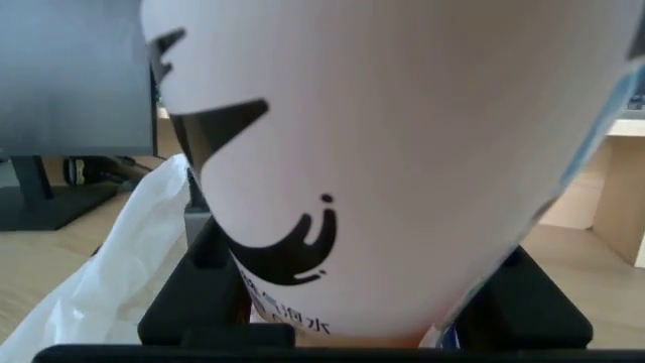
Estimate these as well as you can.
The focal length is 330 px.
[request] which one is more distant the spot at (480,224) or the spot at (142,234)
Options: the spot at (142,234) | the spot at (480,224)
[reply] the spot at (142,234)
[request] which one is more distant the spot at (260,247) or the spot at (22,129)
Options: the spot at (22,129) | the spot at (260,247)
[reply] the spot at (22,129)
[request] which one is more distant the spot at (543,324) or the spot at (276,106)
Options: the spot at (276,106) | the spot at (543,324)
[reply] the spot at (543,324)
[request] What is the Euclidean distance between the spot at (260,247) and the spot at (428,266)?
Options: 4.3 in | 7.9 in | 1.3 in | 2.3 in
[reply] 1.3 in
[request] Tell me the distance from the viewpoint to the spot at (428,266).
Options: 2.5 in | 5.3 in
[reply] 2.5 in
[request] Estimate, in the real 3D scene, the distance from the spot at (142,234) to the spot at (543,324).
Options: 8.0 in | 14.6 in | 4.4 in
[reply] 14.6 in
